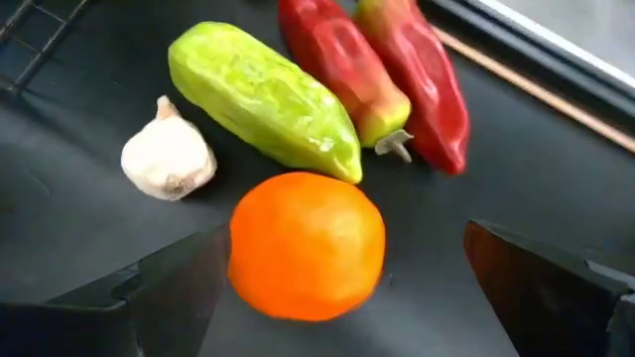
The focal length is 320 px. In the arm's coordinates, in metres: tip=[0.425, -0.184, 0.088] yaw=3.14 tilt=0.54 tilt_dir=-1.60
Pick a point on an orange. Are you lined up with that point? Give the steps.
Orange: pixel (309, 246)
Going straight down, the gripper lands at: (347, 234)
Offset right in the image ≈ -0.016 m
Offset up in the image ≈ -0.004 m
Image right, in the arm's axes = (cos(yaw), sin(yaw)) = (cos(3.14), sin(3.14)) = (-1.000, 0.002)
Image up, in the arm's axes = (-sin(yaw), cos(yaw)) = (-0.002, -1.000)
Move = offset right · image right + offset up · image up = -0.016 · (-1.000, 0.002) + (-0.004) · (-0.002, -1.000) = (0.016, 0.004) m
New position = tip + move = (0.425, -0.184) + (0.016, 0.004) = (0.441, -0.180) m
Distance to move = √(0.016² + 0.004²) = 0.016 m
Lined up (within 0.02 m)? 0.016 < 0.02, so yes
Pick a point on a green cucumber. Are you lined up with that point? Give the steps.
Green cucumber: pixel (264, 99)
Going straight down, the gripper lands at: (347, 234)
Offset right in the image ≈ -0.040 m
Offset up in the image ≈ 0.068 m
Image right, in the arm's axes = (cos(yaw), sin(yaw)) = (cos(3.14), sin(3.14)) = (-1.000, 0.002)
Image up, in the arm's axes = (-sin(yaw), cos(yaw)) = (-0.002, -1.000)
Move = offset right · image right + offset up · image up = -0.040 · (-1.000, 0.002) + 0.068 · (-0.002, -1.000) = (0.040, -0.068) m
New position = tip + move = (0.425, -0.184) + (0.040, -0.068) = (0.465, -0.252) m
Distance to move = √(0.040² + (-0.068)²) = 0.079 m
Lined up (within 0.02 m)? 0.079 ≥ 0.02, so no
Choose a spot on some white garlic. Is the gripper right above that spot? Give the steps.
White garlic: pixel (170, 157)
Going straight down, the gripper lands at: (347, 234)
Offset right in the image ≈ -0.088 m
Offset up in the image ≈ 0.040 m
Image right, in the arm's axes = (cos(yaw), sin(yaw)) = (cos(3.14), sin(3.14)) = (-1.000, 0.002)
Image up, in the arm's axes = (-sin(yaw), cos(yaw)) = (-0.002, -1.000)
Move = offset right · image right + offset up · image up = -0.088 · (-1.000, 0.002) + 0.040 · (-0.002, -1.000) = (0.088, -0.040) m
New position = tip + move = (0.425, -0.184) + (0.088, -0.040) = (0.513, -0.224) m
Distance to move = √(0.088² + (-0.040)²) = 0.097 m
Lined up (within 0.02 m)? 0.097 ≥ 0.02, so no
